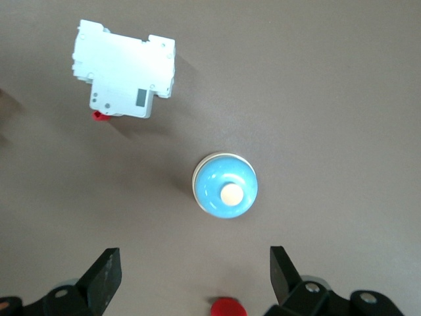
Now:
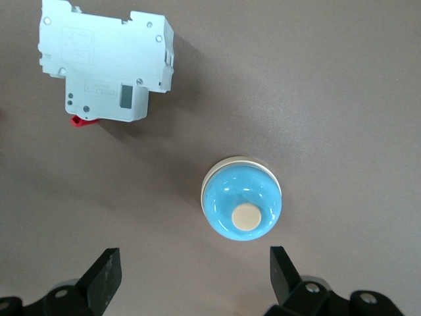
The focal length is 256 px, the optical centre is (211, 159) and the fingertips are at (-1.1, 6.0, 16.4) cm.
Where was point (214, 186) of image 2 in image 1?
[205, 172]
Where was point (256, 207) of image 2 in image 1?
[239, 187]
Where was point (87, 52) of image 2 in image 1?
[113, 62]
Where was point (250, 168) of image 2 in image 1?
[234, 159]
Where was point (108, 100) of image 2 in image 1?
[126, 99]
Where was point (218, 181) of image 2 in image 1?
[208, 168]
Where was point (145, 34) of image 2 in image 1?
[159, 52]
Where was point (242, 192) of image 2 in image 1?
[228, 176]
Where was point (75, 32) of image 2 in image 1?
[105, 46]
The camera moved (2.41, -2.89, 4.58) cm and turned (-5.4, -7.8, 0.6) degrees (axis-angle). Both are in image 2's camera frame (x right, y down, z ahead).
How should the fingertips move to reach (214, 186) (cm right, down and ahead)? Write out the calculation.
In image 1: (205, 172)
Lens distortion: small
Corrected for the turn = (205, 172) rotated by (5.4, 7.8, -0.6) degrees = (240, 148)
Shift in y = 148 - 186 = -38 px
Pixels from centre = 148 - 159 = -11 px
Depth = (focal length * move down - pixels from centre * move ahead) / shift = (256 * (-2.89) - (-11) * 4.58) / (-38) = (-739.84 - (-50.38)) / (-38) = -689.46 / (-38) = 18.1 cm
Right of the camera = (x - centre x) * depth / focal length = (214 - 211) * 18.1 / 256 = 0.2 cm
Down from the camera = (y - centre y) * depth / focal length = (186 - 159) * 18.1 / 256 = 1.9 cm
From the fingertips = (right, down, depth) - fingertips = (0.2, 1.9, 18.1) - (-1.1, 6.0, 16.4) = (1.3, -4.1, 1.7) cm
Between the fingers? no
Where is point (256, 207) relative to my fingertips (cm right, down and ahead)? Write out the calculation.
In image 1: (239, 187)
Lens distortion: small
Corrected for the turn = (239, 187) rotated by (5.4, 7.8, -0.6) degrees = (275, 163)
Shift in y = 163 - 207 = -44 px
Pixels from centre = 163 - 159 = 4 px
Depth = (focal length * move down - pixels from centre * move ahead) / shift = (256 * (-2.89) - 4 * 4.58) / (-44) = (-739.84 - 18.32) / (-44) = -758.16 / (-44) = 17.2 cm
Right of the camera = (x - centre x) * depth / focal length = (256 - 211) * 17.2 / 256 = 3.0 cm
Down from the camera = (y - centre y) * depth / focal length = (207 - 159) * 17.2 / 256 = 3.2 cm
From the fingertips = (right, down, depth) - fingertips = (3.0, 3.2, 17.2) - (-1.1, 6.0, 16.4) = (4.1, -2.8, 0.8) cm
Between the fingers? no
